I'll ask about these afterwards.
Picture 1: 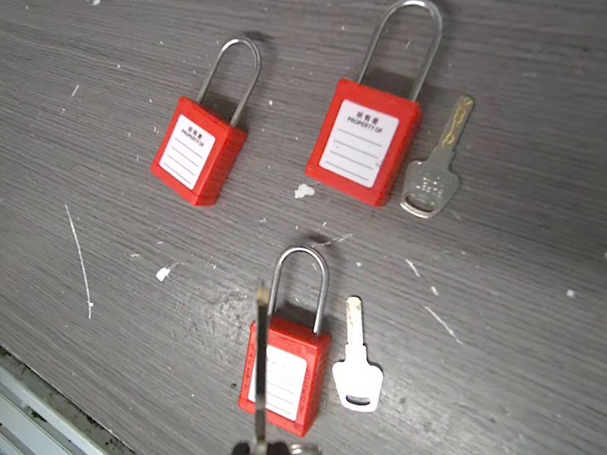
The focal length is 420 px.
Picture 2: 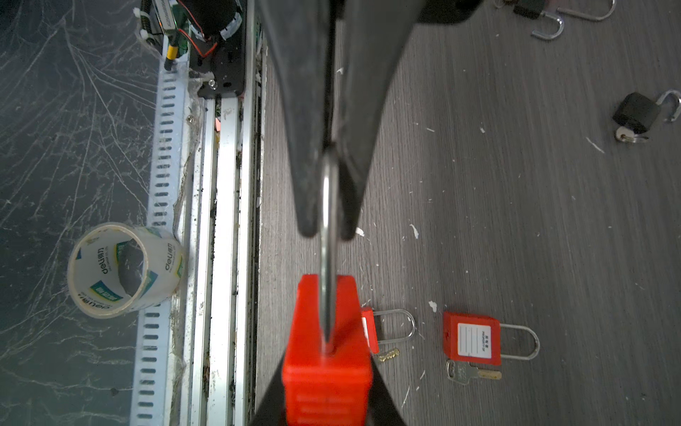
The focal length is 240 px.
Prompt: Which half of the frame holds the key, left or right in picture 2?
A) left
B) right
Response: B

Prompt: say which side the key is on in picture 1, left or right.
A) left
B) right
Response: B

